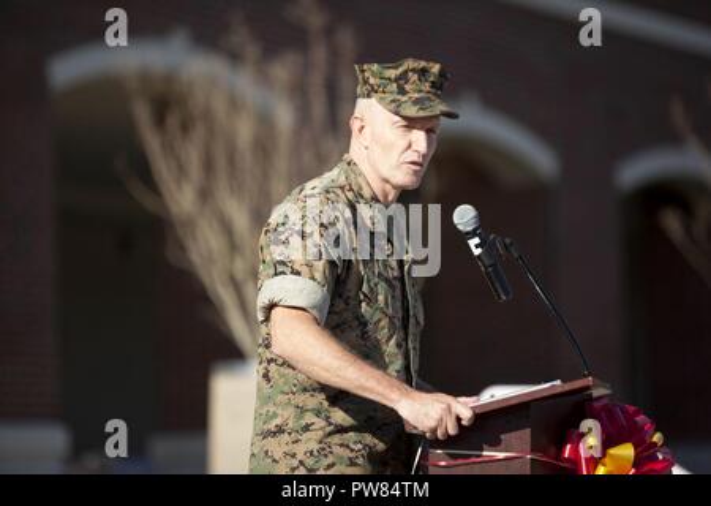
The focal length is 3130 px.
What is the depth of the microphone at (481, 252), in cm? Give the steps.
Edges: (459, 205), (510, 295)
Actual size across the view: about 24.5 cm
Apparent size = sqrt((510 - 459)^2 + (295 - 205)^2) = 103 px
Depth = focal length * actual size / apparent size = 3130 * 24.5 / 103 = 744.5 cm
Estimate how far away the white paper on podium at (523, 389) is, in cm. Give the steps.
Edges: (474, 401), (560, 380)
Actual size across the view: about 19.3 cm
Apparent size = sqrt((560 - 474)^2 + (401 - 380)^2) = 89 px
Depth = focal length * actual size / apparent size = 3130 * 19.3 / 89 = 678.8 cm
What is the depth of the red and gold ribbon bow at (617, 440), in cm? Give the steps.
Edges: (560, 456), (673, 457)
Actual size across the view: about 25.9 cm
Apparent size = sqrt((673 - 560)^2 + (457 - 456)^2) = 113 px
Depth = focal length * actual size / apparent size = 3130 * 25.9 / 113 = 717.4 cm
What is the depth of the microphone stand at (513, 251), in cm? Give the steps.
Edges: (495, 235), (592, 373)
Actual size across the view: about 40.1 cm
Apparent size = sqrt((592 - 495)^2 + (373 - 235)^2) = 169 px
Depth = focal length * actual size / apparent size = 3130 * 40.1 / 169 = 742.7 cm
